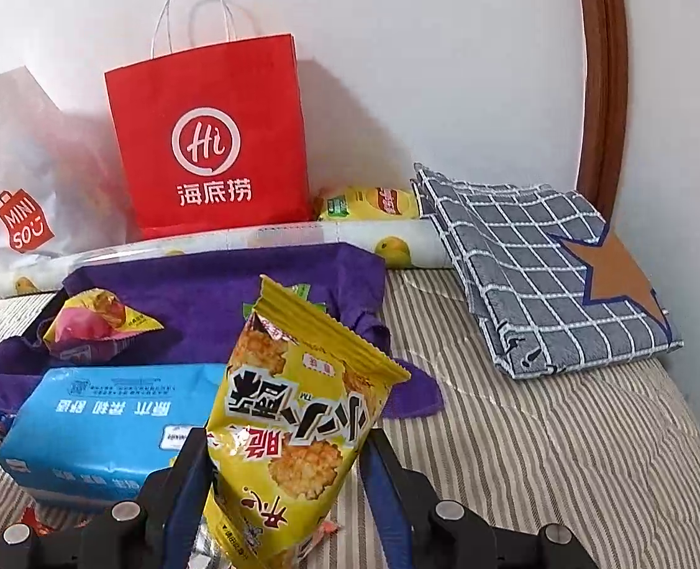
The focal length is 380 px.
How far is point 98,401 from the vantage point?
7.01 inches

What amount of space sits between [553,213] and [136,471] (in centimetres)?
52.9

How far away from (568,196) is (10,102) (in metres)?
0.748

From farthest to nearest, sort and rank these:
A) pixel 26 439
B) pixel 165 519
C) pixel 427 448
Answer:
pixel 427 448, pixel 26 439, pixel 165 519

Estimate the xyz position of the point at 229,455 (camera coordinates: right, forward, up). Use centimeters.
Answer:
(-3.1, 9.0, -4.5)

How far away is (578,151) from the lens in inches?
21.21

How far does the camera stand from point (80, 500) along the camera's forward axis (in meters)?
0.156

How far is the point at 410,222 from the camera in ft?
1.473

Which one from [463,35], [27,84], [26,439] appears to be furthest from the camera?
[463,35]

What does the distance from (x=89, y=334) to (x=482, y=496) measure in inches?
12.35

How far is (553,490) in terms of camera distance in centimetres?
19.9

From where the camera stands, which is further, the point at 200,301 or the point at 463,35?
the point at 463,35

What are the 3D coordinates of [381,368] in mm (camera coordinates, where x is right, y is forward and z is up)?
(9, 109, -24)

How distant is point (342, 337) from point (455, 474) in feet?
0.552

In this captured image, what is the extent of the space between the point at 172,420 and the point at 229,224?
32.6cm

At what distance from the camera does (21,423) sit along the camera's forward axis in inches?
6.15

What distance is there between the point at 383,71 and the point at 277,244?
11.59 inches

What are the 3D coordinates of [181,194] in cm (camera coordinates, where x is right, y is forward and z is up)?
(-20.5, 43.7, 11.8)

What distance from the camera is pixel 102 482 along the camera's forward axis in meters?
0.145

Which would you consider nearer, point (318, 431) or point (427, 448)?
point (318, 431)

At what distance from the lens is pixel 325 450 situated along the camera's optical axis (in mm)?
93

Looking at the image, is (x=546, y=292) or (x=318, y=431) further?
(x=546, y=292)

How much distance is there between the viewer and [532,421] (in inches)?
9.90
